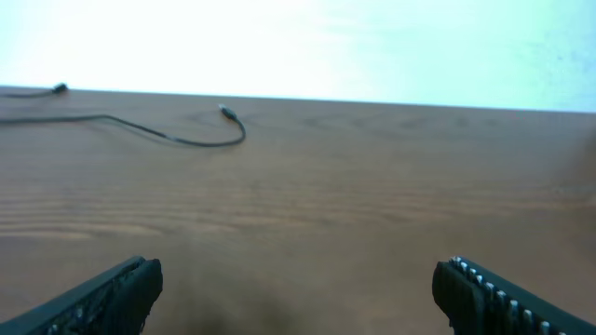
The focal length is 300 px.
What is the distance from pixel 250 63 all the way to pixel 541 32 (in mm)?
627

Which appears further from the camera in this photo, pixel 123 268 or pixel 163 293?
pixel 163 293

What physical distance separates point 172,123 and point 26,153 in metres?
0.179

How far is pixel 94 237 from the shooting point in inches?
11.05

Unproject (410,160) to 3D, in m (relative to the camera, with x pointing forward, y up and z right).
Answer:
(0.478, 0.012, 0.174)

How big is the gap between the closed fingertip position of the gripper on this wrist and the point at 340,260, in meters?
0.215

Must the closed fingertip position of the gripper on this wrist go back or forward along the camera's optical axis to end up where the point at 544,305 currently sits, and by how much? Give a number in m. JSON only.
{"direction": "back", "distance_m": 0.031}

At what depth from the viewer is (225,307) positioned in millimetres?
244

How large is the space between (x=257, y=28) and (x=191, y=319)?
46.2 centimetres

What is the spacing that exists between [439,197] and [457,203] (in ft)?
0.081

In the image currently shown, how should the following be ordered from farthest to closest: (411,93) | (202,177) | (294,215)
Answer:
(411,93), (202,177), (294,215)

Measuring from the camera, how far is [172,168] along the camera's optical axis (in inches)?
15.00

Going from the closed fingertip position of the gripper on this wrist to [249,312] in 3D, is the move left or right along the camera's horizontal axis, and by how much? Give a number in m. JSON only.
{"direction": "left", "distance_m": 0.040}

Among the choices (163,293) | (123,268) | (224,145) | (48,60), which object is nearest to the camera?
(123,268)

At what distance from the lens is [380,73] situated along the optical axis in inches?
24.29

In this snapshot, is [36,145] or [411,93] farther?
[411,93]

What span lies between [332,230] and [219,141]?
22.0 cm

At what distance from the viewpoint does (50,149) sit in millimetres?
380

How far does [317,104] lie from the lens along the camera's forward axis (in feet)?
1.974

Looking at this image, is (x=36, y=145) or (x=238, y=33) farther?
(x=238, y=33)

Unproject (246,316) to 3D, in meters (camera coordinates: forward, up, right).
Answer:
(0.240, -0.119, -0.043)

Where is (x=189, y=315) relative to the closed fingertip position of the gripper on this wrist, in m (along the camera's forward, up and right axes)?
(0.139, -0.082, -0.086)

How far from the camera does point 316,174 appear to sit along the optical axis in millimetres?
412

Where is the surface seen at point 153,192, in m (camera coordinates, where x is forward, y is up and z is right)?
(0.342, -0.027, -0.167)

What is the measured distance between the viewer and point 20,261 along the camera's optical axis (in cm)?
25.3

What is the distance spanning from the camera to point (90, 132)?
1.387 feet

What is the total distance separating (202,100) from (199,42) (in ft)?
0.325
